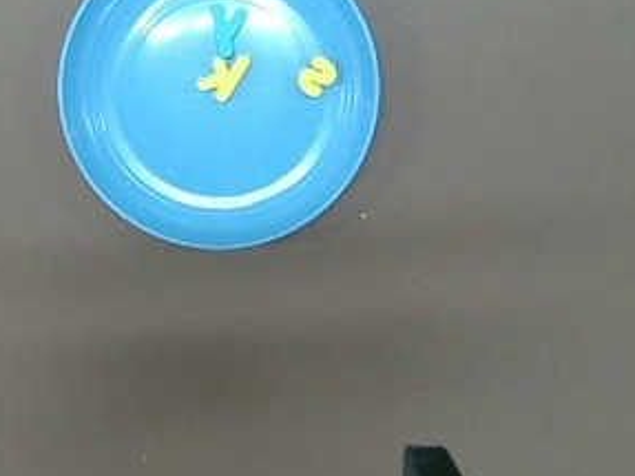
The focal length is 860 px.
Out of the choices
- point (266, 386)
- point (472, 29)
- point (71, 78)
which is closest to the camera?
point (71, 78)

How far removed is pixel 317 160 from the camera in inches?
21.28

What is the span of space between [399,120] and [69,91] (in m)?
0.209

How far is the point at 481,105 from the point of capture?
555mm

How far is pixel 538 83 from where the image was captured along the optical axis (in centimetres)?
55.5

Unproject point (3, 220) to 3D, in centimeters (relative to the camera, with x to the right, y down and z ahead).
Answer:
(-20.6, -1.1, 54.5)

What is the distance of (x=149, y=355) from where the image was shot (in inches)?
22.47

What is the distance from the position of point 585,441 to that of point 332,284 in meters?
0.196

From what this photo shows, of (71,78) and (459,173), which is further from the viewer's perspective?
(459,173)

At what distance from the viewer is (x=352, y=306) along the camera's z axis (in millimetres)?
575

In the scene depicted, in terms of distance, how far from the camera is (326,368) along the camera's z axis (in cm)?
58.2

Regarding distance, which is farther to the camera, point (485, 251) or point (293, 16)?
point (485, 251)

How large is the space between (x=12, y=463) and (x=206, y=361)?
15.1cm

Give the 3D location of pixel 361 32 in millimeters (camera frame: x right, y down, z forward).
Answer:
(26, -124, 513)

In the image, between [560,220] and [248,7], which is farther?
[560,220]

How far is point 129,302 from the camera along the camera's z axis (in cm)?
56.3

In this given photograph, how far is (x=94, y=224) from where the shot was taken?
0.550 m

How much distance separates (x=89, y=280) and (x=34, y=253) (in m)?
0.040

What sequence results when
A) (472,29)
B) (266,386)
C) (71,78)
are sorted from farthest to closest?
(266,386)
(472,29)
(71,78)

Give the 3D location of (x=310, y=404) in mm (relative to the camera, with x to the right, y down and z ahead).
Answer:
(-6, 108, 586)

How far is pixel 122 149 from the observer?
0.530 metres

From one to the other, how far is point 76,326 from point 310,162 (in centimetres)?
18.9

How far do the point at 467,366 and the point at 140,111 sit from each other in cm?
27.0
